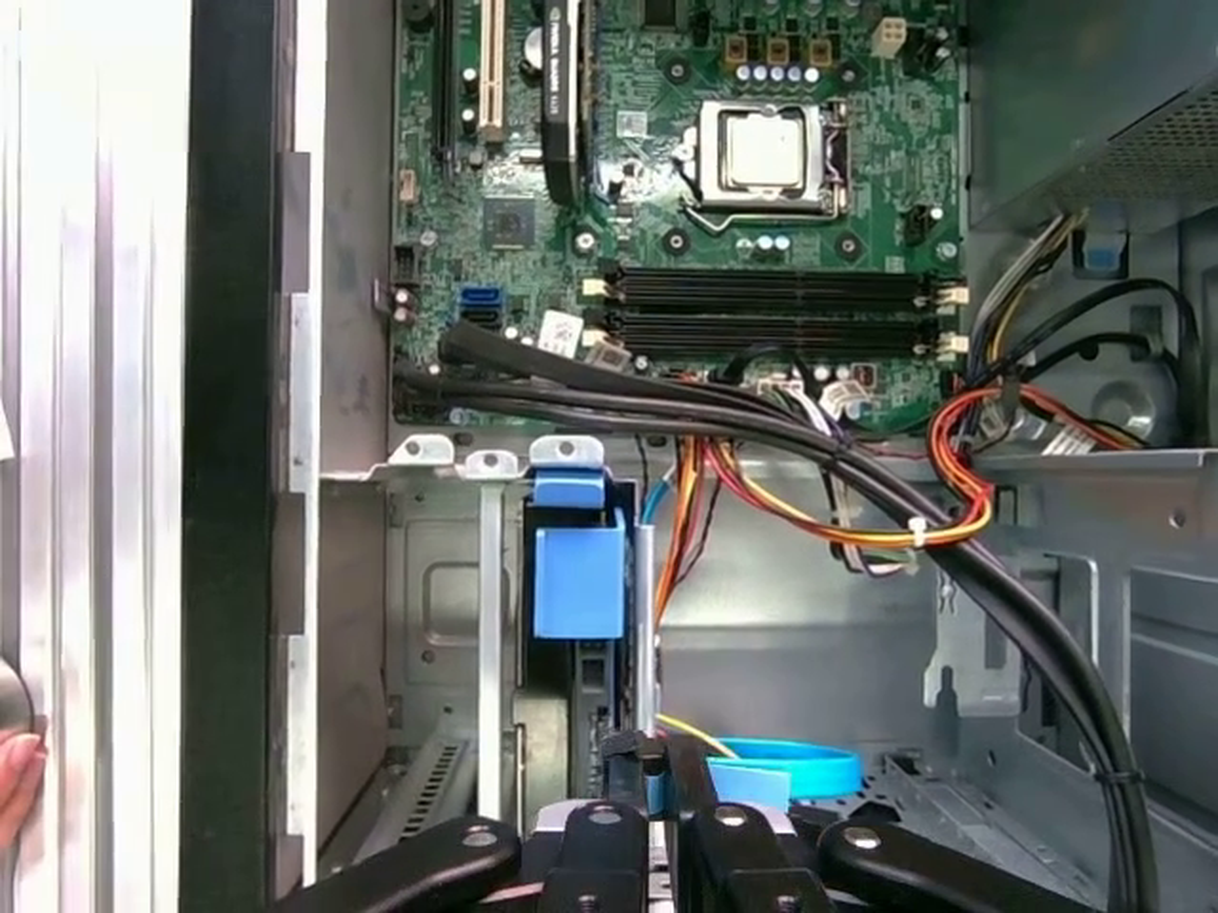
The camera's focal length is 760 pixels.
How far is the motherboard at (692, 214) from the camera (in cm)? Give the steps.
Physical span ~ 24.5 cm
Opposite edges: (394, 214), (958, 214)
Span in the image = 958 - 394 = 564 px
Distance from the camera = focal length * physical span / span in the image = 760 * 24.5 / 564 = 33.0 cm
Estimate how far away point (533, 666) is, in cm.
18.2
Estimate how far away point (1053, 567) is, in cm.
32.9
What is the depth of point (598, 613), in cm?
17.9
